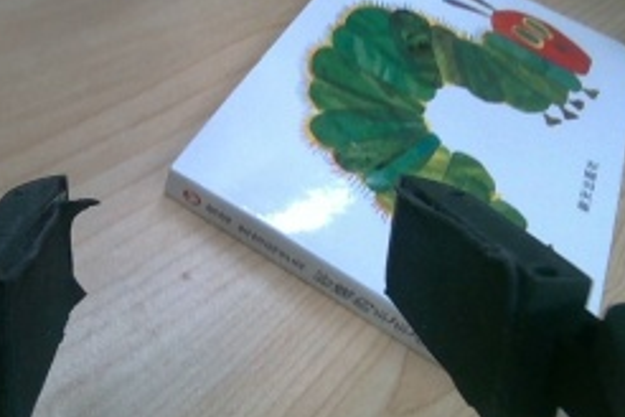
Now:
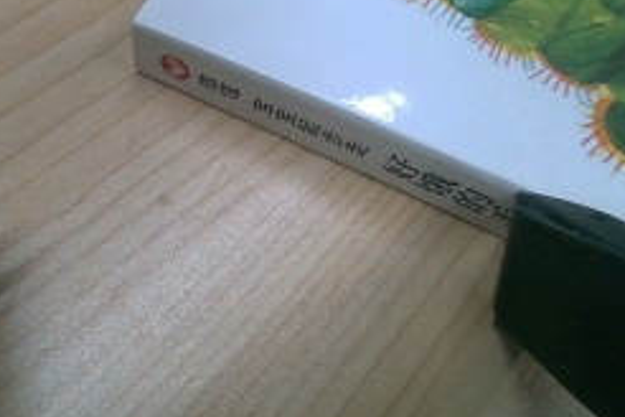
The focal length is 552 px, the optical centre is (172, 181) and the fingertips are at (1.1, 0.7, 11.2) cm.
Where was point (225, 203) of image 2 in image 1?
[221, 283]
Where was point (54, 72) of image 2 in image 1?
[117, 183]
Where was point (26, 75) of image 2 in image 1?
[99, 182]
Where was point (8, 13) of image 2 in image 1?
[88, 137]
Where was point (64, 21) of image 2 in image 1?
[125, 147]
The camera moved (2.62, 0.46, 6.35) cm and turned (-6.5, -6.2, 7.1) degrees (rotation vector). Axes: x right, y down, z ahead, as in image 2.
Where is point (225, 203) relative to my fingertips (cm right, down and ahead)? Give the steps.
Match in image 1: (221, 283)
Lens distortion: small
Corrected for the turn = (221, 283) rotated by (6.5, 6.2, -7.1) degrees = (289, 210)
Disparity in x = 289 - 225 = 64 px
Pixels from centre = 289 - 172 = 117 px
Depth = (focal length * move right - pixels from centre * move ahead) / disparity = (552 * 2.62 - 117 * 6.35) / 64 = (1446.24 - 742.95) / 64 = 703.29 / 64 = 11.0 cm
Right of the camera = (x - centre x) * depth / focal length = (225 - 172) * 11.0 / 552 = 1.1 cm
Down from the camera = (y - centre y) * depth / focal length = (203 - 181) * 11.0 / 552 = 0.4 cm
From the fingertips = (right, down, depth) - fingertips = (1.1, 0.4, 11.0) - (1.1, 0.7, 11.2) = (0.0, -0.3, -0.2) cm
Is that point where the fingertips would close? yes
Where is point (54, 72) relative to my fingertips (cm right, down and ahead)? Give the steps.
Match in image 1: (117, 183)
Lens distortion: small
Corrected for the turn = (117, 183) rotated by (6.5, 6.2, -7.1) degrees = (173, 123)
Disparity in x = 173 - 54 = 119 px
Pixels from centre = 173 - 172 = 1 px
Depth = (focal length * move right - pixels from centre * move ahead) / disparity = (552 * 2.62 - 1 * 6.35) / 119 = (1446.24 - 6.35) / 119 = 1439.89 / 119 = 12.1 cm
Right of the camera = (x - centre x) * depth / focal length = (54 - 172) * 12.1 / 552 = -2.6 cm
Down from the camera = (y - centre y) * depth / focal length = (72 - 181) * 12.1 / 552 = -2.4 cm
From the fingertips = (right, down, depth) - fingertips = (-2.6, -2.4, 12.1) - (1.1, 0.7, 11.2) = (-3.7, -3.1, 0.9) cm
Is that point where the fingertips would close? no
